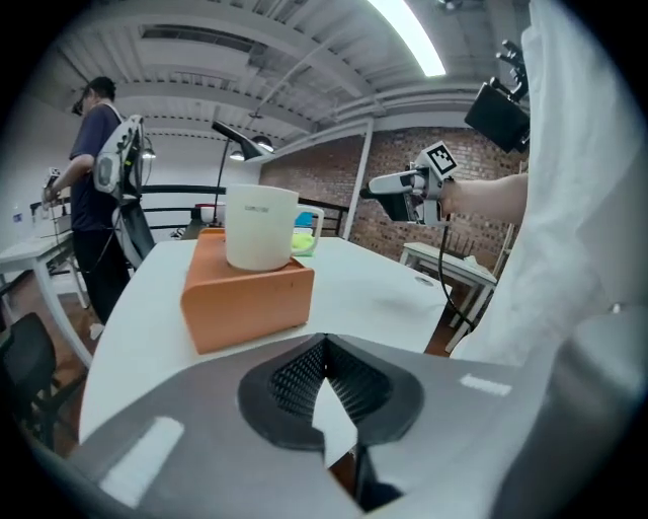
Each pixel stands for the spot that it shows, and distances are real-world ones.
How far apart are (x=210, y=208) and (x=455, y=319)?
2.525 metres

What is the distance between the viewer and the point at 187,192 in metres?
1.140

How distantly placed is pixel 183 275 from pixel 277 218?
0.823 feet

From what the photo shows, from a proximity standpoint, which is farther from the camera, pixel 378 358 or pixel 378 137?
pixel 378 137

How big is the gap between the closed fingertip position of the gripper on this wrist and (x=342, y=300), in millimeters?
175

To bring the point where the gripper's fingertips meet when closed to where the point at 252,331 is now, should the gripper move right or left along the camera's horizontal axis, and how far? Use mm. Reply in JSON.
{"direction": "left", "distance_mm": 89}

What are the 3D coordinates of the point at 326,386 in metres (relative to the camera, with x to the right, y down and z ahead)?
(0.002, 0.129, 0.127)

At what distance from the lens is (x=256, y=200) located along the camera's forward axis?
141 mm

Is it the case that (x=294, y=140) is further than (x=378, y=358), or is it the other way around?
(x=294, y=140)

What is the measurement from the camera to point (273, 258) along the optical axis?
17.4 cm

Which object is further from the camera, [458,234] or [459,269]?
[458,234]

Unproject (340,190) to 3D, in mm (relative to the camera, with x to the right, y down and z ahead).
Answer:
(329, -1357, 2868)

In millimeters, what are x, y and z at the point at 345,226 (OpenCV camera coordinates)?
(402, -595, 2785)

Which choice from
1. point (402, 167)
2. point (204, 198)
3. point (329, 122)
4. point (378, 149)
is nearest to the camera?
point (402, 167)

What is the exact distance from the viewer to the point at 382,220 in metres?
2.279

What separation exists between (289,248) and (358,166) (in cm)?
291.3

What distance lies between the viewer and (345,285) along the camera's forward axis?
0.342m

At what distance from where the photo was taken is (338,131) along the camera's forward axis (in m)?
2.711

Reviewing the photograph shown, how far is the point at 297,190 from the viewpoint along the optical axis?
3989 millimetres

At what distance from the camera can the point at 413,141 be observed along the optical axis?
171.6cm

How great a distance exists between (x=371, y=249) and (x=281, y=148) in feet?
14.308

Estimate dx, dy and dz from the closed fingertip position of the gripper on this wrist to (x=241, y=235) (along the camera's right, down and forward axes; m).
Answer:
(-0.097, -0.078, 0.043)

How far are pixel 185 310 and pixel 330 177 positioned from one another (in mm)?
3439

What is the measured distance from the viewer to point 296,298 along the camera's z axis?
17.9 centimetres

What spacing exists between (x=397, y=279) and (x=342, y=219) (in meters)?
2.546

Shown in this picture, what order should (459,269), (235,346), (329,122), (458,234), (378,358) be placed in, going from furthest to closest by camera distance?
1. (329,122)
2. (458,234)
3. (459,269)
4. (235,346)
5. (378,358)

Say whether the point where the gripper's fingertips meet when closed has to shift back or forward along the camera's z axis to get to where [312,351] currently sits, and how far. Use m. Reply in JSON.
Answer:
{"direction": "back", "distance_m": 0.023}
